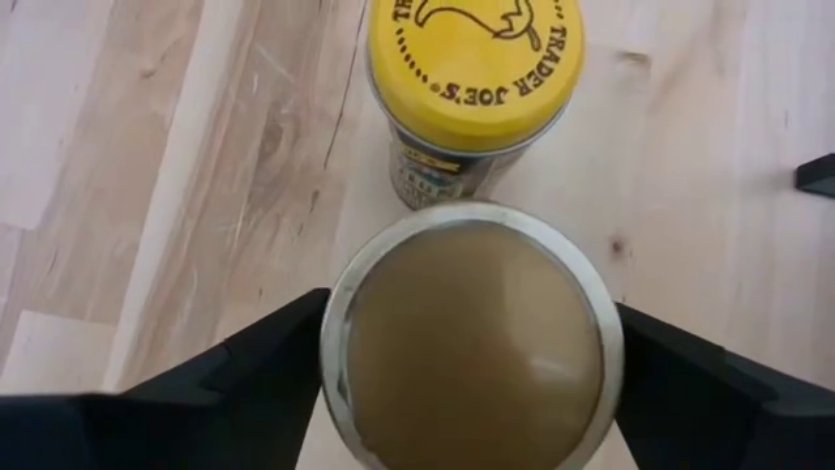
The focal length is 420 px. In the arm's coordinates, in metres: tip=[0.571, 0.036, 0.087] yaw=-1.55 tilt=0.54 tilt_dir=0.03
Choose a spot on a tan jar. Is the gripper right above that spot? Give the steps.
Tan jar: pixel (471, 342)
Spot straight below the gripper: (460, 310)
Error right in the image ~ -0.001 m
Error up in the image ~ -0.006 m
Image right, in the arm's axes = (cos(yaw), sin(yaw)) = (cos(-1.55), sin(-1.55)) = (0.021, -1.000)
Image up, in the arm's axes = (-sin(yaw), cos(yaw)) = (1.000, 0.021)
Move = error right * image right + error up * image up = -0.001 * (0.021, -1.000) + (-0.006) * (1.000, 0.021) = (-0.006, 0.001) m
New position = tip + move = (0.571, 0.036) + (-0.006, 0.001) = (0.565, 0.037) m
Distance to move = sqrt((-0.006)**2 + 0.001**2) = 0.006 m
Lined up (within 0.02 m)? 0.006 < 0.02, so yes
